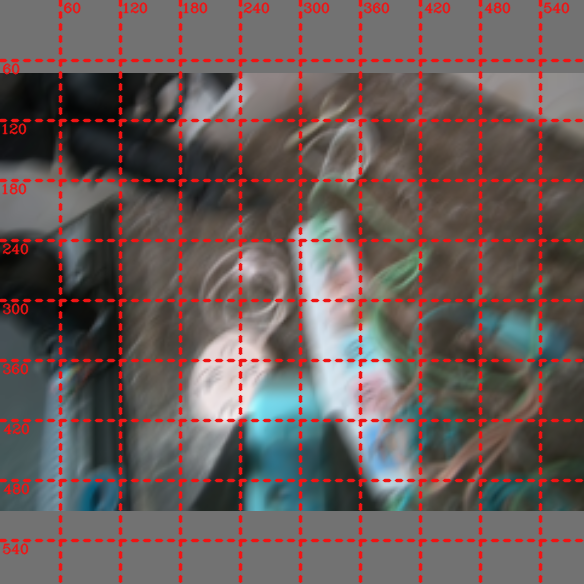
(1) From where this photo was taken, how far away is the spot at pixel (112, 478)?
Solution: The spot at pixel (112, 478) sits about 28.9 cm away.
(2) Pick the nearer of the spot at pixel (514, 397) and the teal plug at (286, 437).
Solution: The teal plug at (286, 437) is in front.
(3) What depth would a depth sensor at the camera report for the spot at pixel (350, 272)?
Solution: 31.0 cm.
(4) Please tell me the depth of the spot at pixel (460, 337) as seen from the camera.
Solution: I'd estimate 27.6 cm.
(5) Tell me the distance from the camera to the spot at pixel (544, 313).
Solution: Its depth is about 26.8 cm.
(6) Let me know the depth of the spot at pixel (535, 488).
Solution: Roughly 19.8 cm from the viewpoint.
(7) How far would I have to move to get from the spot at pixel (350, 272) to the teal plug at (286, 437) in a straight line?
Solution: Just about 25.5 cm.
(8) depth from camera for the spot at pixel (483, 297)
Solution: I'd estimate 28.2 cm.
